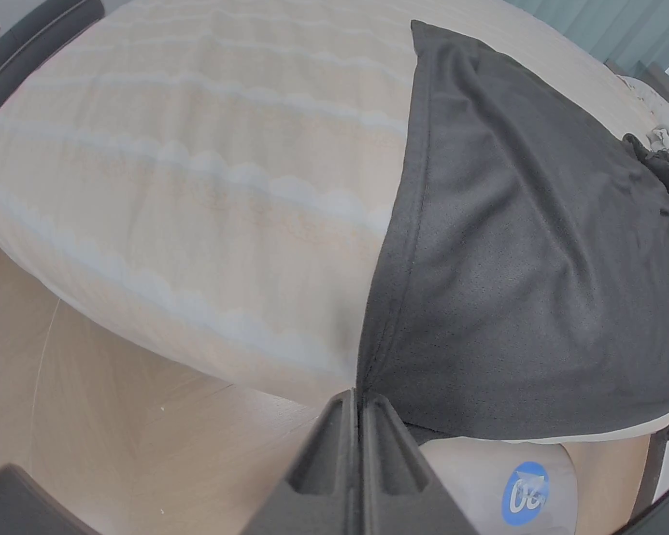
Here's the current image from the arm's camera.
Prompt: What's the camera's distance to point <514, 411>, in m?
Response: The depth is 0.110 metres.

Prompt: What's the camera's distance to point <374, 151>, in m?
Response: The depth is 0.146 metres.

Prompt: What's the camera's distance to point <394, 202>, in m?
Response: The depth is 0.133 metres.

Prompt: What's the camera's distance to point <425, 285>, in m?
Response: The depth is 0.118 metres.

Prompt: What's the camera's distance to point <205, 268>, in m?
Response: The depth is 0.115 metres.

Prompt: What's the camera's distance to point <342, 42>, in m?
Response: The depth is 0.196 metres.

